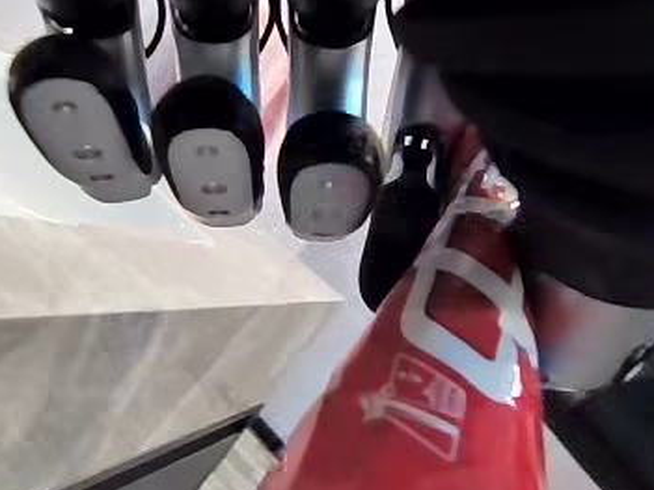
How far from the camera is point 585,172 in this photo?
63 millimetres

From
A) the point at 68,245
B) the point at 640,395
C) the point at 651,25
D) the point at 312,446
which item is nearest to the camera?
the point at 651,25

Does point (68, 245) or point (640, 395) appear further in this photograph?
point (68, 245)

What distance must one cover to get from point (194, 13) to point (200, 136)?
0.02 m

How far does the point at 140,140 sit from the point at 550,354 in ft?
0.28

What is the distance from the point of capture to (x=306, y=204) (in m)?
0.12

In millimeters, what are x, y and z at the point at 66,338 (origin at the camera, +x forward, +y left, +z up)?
(231, 108, -39)

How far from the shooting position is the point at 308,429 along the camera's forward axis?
72 mm

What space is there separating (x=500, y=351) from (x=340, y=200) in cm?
5.2

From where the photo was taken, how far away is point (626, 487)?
19.1 cm

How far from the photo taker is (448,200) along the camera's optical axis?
115mm

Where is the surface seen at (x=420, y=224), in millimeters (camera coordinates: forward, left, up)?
(115, -19, 4)

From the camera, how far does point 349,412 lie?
0.226 ft

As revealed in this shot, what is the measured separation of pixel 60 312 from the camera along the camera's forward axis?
0.718 feet

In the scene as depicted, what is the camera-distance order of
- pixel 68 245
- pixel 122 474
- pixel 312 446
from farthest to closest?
pixel 122 474
pixel 68 245
pixel 312 446

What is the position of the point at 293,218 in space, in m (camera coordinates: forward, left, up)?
(0.123, 0.007, 0.006)

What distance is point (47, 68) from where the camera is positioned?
0.283 feet

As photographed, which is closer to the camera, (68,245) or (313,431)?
(313,431)

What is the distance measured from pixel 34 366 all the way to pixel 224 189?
0.15 metres

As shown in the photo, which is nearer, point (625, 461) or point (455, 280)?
point (455, 280)

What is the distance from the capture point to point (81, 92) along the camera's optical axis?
0.09 metres

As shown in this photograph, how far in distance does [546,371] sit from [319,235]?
54 mm

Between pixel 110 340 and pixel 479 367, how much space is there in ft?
0.74
